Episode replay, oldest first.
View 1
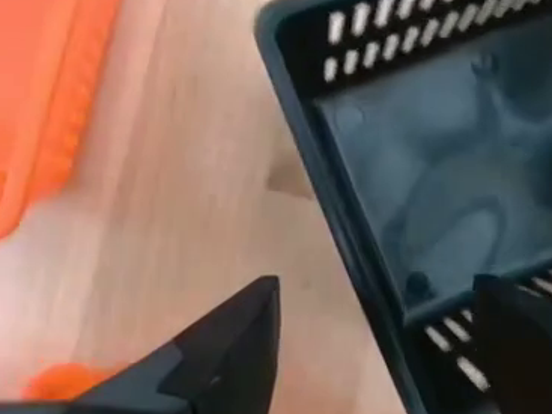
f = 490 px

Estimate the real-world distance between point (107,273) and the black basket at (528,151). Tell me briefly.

About 15.1 cm apart.

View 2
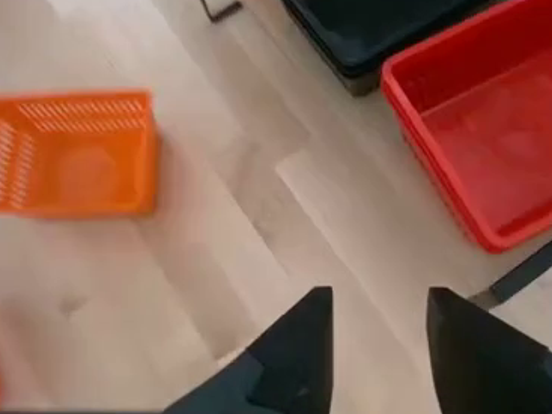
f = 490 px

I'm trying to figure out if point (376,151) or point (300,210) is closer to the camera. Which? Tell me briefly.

Point (376,151), by the look of it.

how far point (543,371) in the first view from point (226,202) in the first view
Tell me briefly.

Just about 11.5 cm.

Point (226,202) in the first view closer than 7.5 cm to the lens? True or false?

false

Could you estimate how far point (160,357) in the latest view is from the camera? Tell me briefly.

About 44.7 cm.

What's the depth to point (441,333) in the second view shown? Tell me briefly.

8.0 cm from the camera.

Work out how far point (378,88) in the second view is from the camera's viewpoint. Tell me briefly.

Looks like 32.8 cm.

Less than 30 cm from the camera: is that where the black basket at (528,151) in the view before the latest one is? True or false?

true

